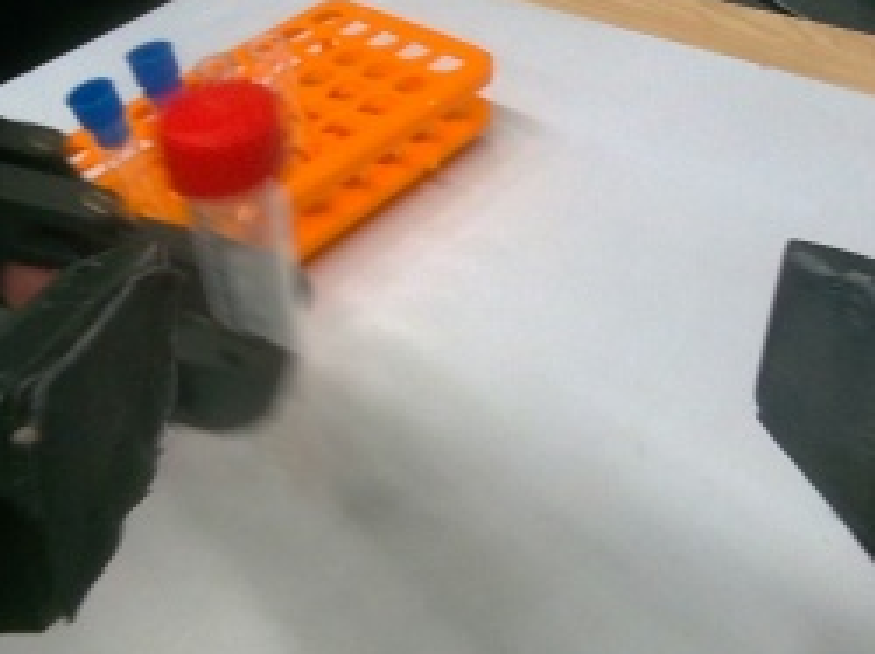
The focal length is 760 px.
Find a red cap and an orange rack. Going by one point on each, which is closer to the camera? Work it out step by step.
Red cap: pixel (218, 120), depth ~ 11.5 cm
Orange rack: pixel (383, 82), depth ~ 35.7 cm
Comparison: 11.5 < 35.7
Closer to the camera: red cap
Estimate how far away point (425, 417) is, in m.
0.273
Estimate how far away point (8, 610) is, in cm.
6.7
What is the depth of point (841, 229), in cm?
31.2
